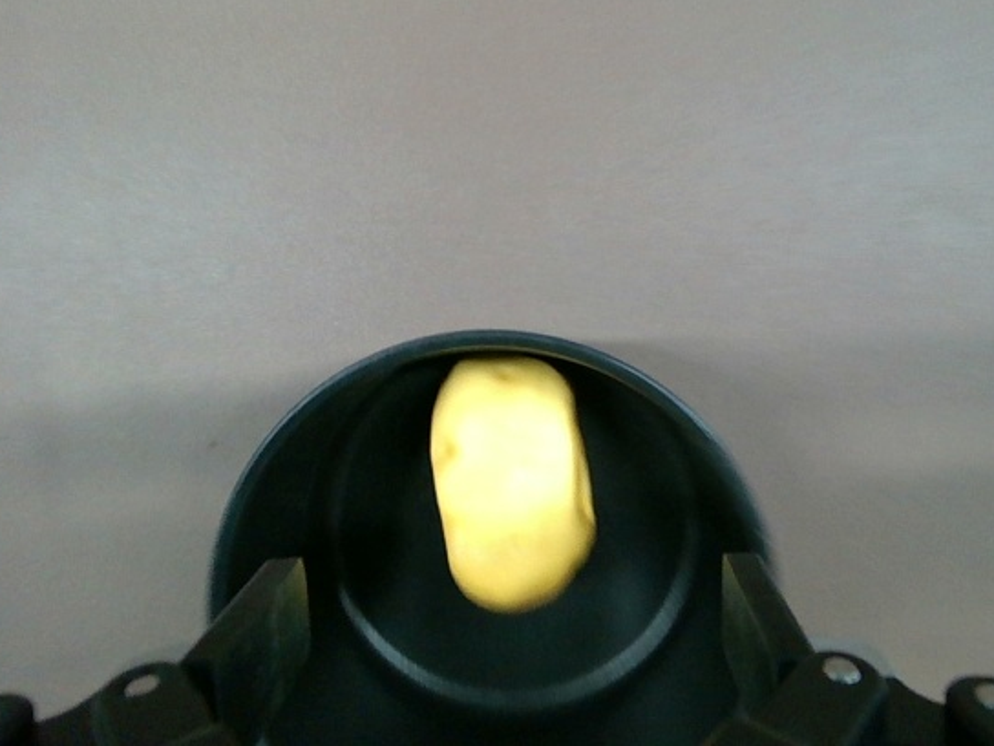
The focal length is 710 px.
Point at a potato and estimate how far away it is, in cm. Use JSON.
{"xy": [510, 472], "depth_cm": 23.8}
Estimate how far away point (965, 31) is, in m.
0.291
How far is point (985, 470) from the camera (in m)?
0.294
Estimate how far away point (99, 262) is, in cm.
29.8
